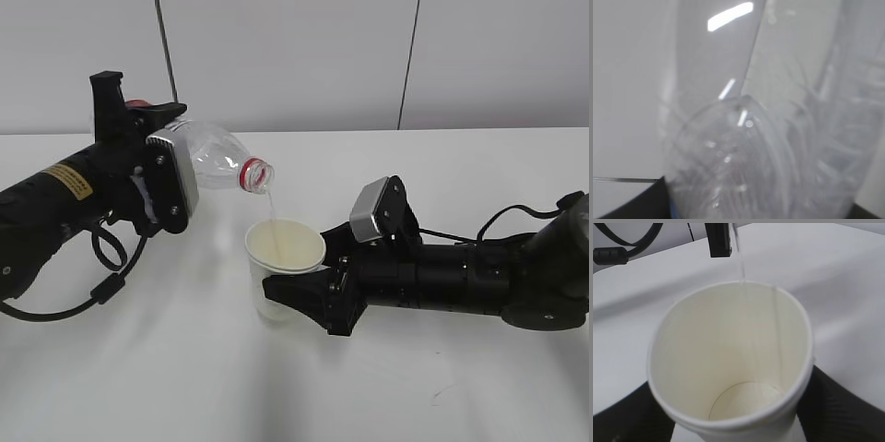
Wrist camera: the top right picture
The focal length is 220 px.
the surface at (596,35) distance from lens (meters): 0.27
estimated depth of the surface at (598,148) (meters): 0.31
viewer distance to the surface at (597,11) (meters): 0.27
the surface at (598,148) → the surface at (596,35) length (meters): 0.15
